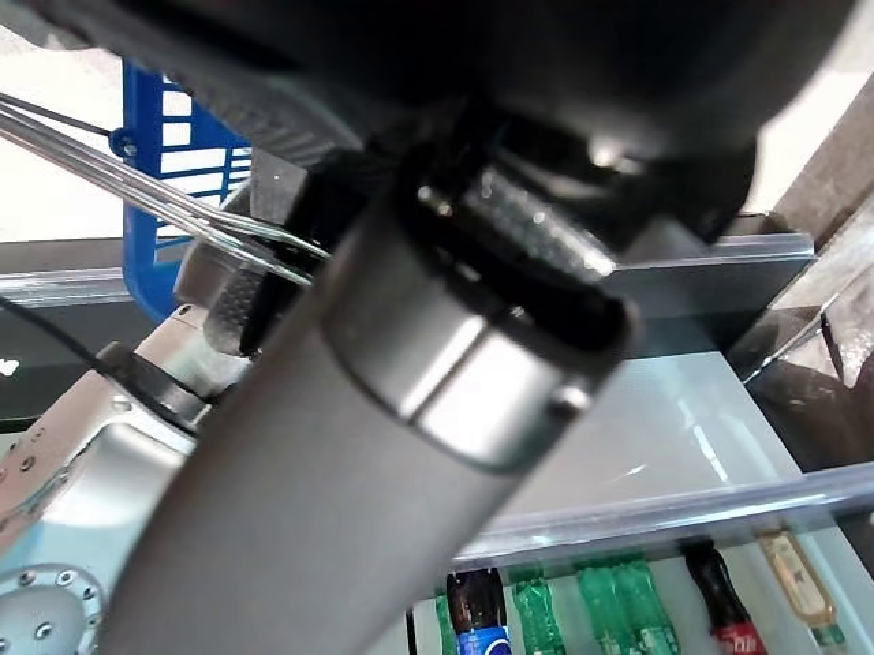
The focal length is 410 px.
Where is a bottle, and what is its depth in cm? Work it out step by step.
Position in the image: (474, 594)
Opposite edges: (451, 618), (505, 610)
Size in the image = √((505 − 451)² + (618 − 610)²) = 55 px
Physical size ≈ 5.9 cm
Depth = focal length × physical size ÷ size in the image = 410 × 5.9 ÷ 55 = 44.0 cm
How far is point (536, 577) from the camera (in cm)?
61.1
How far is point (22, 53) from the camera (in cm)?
43.2
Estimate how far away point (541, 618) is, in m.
0.594
